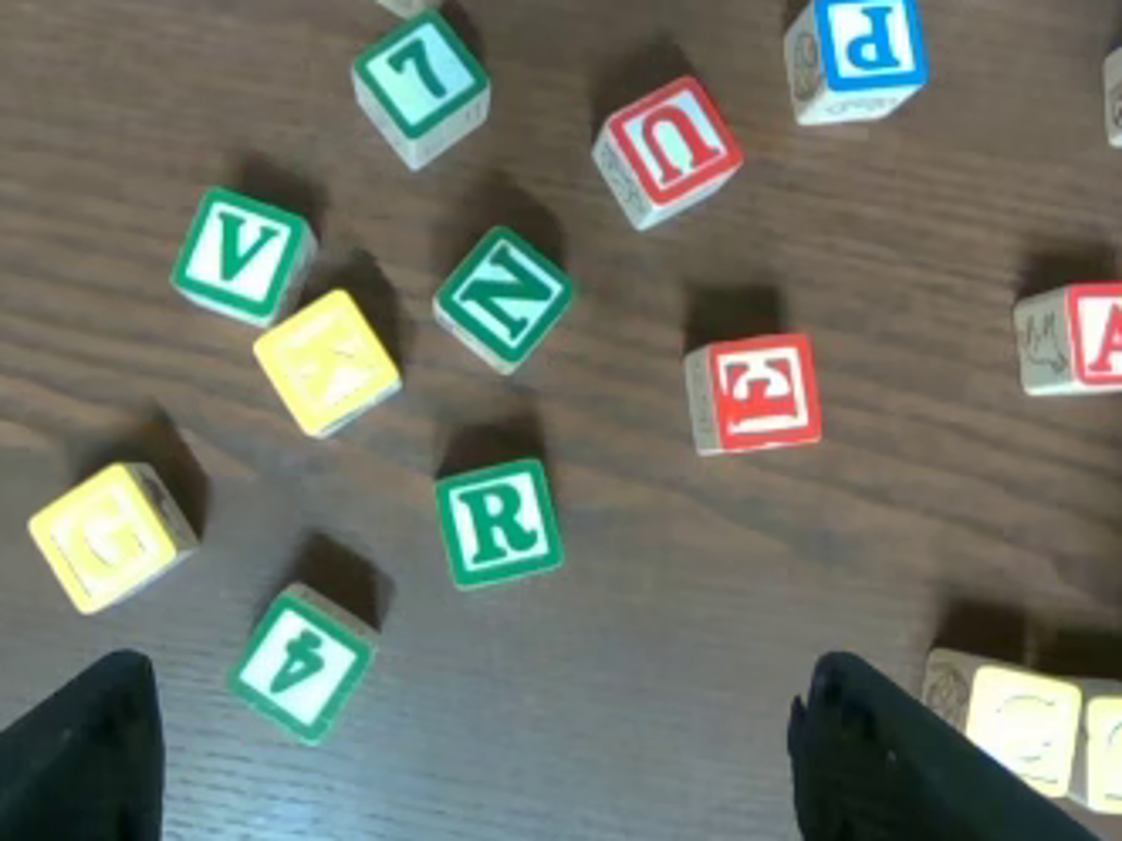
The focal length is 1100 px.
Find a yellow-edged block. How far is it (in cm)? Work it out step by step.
Position in the image: (322, 359)
Opposite edges: (294, 314), (359, 413)
Span in pixels = sqrt((359 - 294)**2 + (413 - 314)**2) = 118 px
Actual span ~ 3.2 cm
Distance from the camera = focal length * actual span / span in pixels = 1100 * 3.2 / 118 = 29.8 cm
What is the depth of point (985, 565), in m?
0.328
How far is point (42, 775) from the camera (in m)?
0.071
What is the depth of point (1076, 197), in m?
0.344
